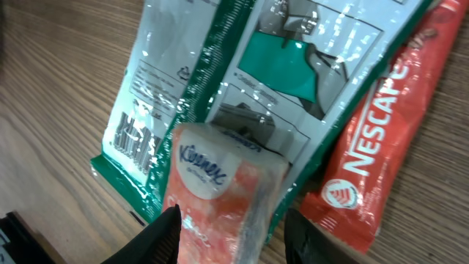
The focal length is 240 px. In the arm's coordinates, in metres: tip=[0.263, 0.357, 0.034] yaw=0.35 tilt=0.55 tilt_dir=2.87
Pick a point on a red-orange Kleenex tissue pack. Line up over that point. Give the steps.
Red-orange Kleenex tissue pack: pixel (219, 198)
Going straight down, the gripper lands at: (236, 214)
Offset right in the image ≈ -0.009 m
Offset up in the image ≈ 0.005 m
Image right, in the arm's axes = (cos(yaw), sin(yaw)) = (cos(0.35), sin(0.35)) = (0.939, 0.343)
Image up, in the arm's axes = (-sin(yaw), cos(yaw)) = (-0.343, 0.939)
Move = offset right × image right + offset up × image up = -0.009 × (0.939, 0.343) + 0.005 × (-0.343, 0.939) = (-0.010, 0.002) m
New position = tip + move = (0.263, 0.357) + (-0.010, 0.002) = (0.253, 0.359) m
Distance to move = √((-0.010)² + 0.002²) = 0.010 m
Lined up already (within 0.02 m)? 0.010 < 0.02, so yes
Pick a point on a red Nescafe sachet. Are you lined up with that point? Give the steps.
Red Nescafe sachet: pixel (366, 161)
Going straight down, the gripper lands at: (236, 214)
Offset right in the image ≈ 0.047 m
Offset up in the image ≈ 0.022 m
Image right, in the arm's axes = (cos(yaw), sin(yaw)) = (cos(0.35), sin(0.35)) = (0.939, 0.343)
Image up, in the arm's axes = (-sin(yaw), cos(yaw)) = (-0.343, 0.939)
Move = offset right × image right + offset up × image up = 0.047 × (0.939, 0.343) + 0.022 × (-0.343, 0.939) = (0.037, 0.037) m
New position = tip + move = (0.263, 0.357) + (0.037, 0.037) = (0.300, 0.394) m
Distance to move = √(0.037² + 0.037²) = 0.052 m
Lined up (within 0.02 m)? 0.052 ≥ 0.02, so no
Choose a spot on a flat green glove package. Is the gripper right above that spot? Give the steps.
Flat green glove package: pixel (219, 73)
Going straight down, the gripper lands at: (236, 214)
Offset right in the image ≈ -0.024 m
Offset up in the image ≈ 0.061 m
Image right, in the arm's axes = (cos(yaw), sin(yaw)) = (cos(0.35), sin(0.35)) = (0.939, 0.343)
Image up, in the arm's axes = (-sin(yaw), cos(yaw)) = (-0.343, 0.939)
Move = offset right × image right + offset up × image up = -0.024 × (0.939, 0.343) + 0.061 × (-0.343, 0.939) = (-0.043, 0.049) m
New position = tip + move = (0.263, 0.357) + (-0.043, 0.049) = (0.220, 0.406) m
Distance to move = √((-0.043)² + 0.049²) = 0.065 m
Lined up (within 0.02 m)? 0.065 ≥ 0.02, so no
